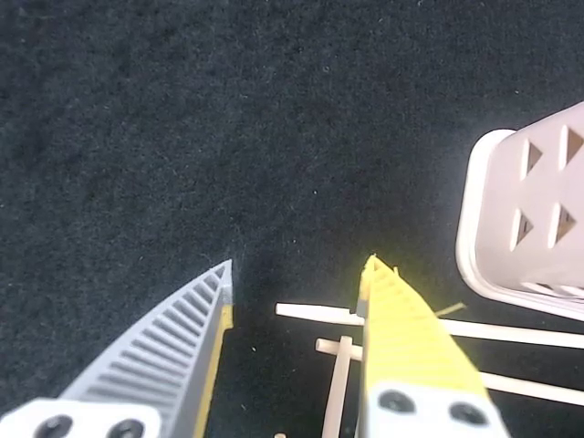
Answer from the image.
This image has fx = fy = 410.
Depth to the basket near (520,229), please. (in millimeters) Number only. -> 144
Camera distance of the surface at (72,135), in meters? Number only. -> 0.147
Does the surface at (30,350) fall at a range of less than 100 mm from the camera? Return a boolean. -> False
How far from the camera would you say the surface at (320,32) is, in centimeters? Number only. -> 17.2
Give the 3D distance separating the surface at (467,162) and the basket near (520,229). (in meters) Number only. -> 0.043
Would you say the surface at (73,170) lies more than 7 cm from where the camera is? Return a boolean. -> True
